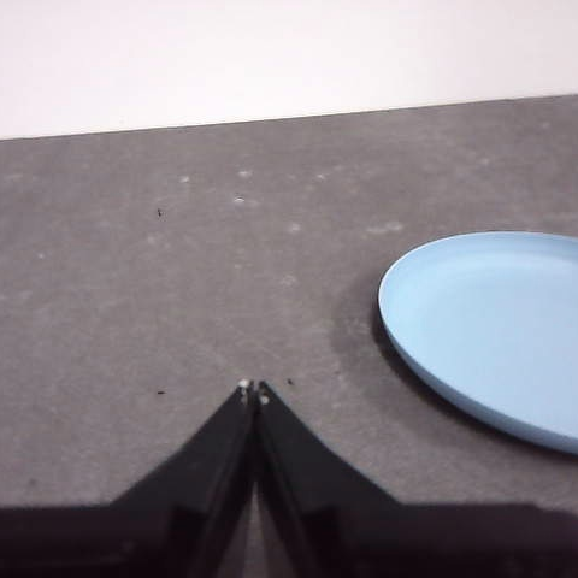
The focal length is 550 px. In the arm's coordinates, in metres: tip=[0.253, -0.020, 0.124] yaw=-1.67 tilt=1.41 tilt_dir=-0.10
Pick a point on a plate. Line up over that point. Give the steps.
Plate: pixel (511, 319)
Going straight down, the gripper lands: below the image
Gap right in the image ≈ 0.162 m
Gap up in the image ≈ 0.190 m
Image right, in the arm's axes = (cos(yaw), sin(yaw)) = (cos(-1.67), sin(-1.67)) = (-0.099, -0.995)
Image up, in the arm's axes = (-sin(yaw), cos(yaw)) = (0.995, -0.099)
Move = gap right * image right + gap up * image up = 0.162 * (-0.099, -0.995) + 0.190 * (0.995, -0.099) = (0.173, -0.180) m
Target = tip + move = (0.253, -0.020) + (0.173, -0.180) = (0.426, -0.200) m
Distance to move = sqrt(0.173^2 + (-0.180)^2) = 0.250 m
Lined up already (within 0.02 m)? 0.250 >= 0.02, so no
